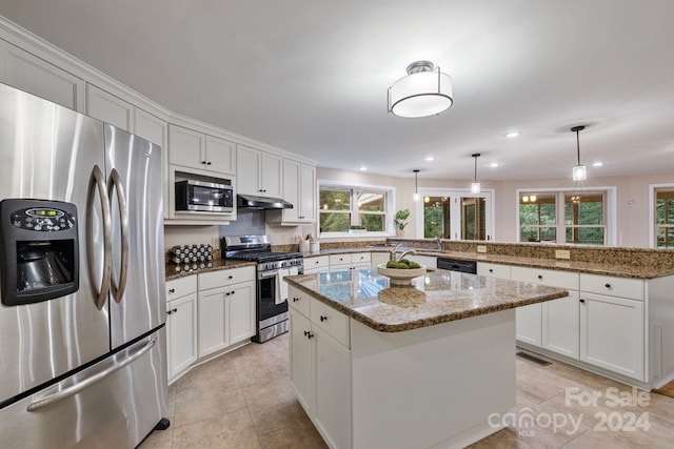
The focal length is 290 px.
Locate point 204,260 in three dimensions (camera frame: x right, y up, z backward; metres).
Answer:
(-1.52, -0.41, -3.33)

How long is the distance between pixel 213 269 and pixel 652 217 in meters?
8.10

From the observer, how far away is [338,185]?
5.41 metres

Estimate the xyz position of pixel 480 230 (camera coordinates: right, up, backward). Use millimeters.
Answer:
(3383, -149, -6812)

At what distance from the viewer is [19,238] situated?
1128mm

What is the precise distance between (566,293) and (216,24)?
2.39m

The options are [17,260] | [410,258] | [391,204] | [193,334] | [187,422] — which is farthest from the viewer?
[391,204]

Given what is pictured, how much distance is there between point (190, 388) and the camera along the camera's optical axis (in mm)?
2348

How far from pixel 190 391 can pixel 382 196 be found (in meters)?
4.82

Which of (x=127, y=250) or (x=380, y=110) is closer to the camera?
(x=127, y=250)

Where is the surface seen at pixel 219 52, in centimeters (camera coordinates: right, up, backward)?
(-73, 107, -179)

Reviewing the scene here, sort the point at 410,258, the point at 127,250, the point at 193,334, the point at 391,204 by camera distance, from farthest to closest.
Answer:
the point at 391,204 > the point at 410,258 > the point at 193,334 > the point at 127,250

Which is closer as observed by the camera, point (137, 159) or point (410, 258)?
point (137, 159)

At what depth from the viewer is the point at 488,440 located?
5.63 feet

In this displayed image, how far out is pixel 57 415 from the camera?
1242mm

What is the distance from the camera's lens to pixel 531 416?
1.93 m

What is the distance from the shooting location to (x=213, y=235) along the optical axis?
352 centimetres

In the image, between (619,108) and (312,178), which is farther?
(312,178)

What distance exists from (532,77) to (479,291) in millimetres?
1622

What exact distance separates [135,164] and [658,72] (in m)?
3.49

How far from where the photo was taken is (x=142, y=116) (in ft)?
8.01

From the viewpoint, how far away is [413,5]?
1.40 meters

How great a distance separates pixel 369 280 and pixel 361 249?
9.13 ft
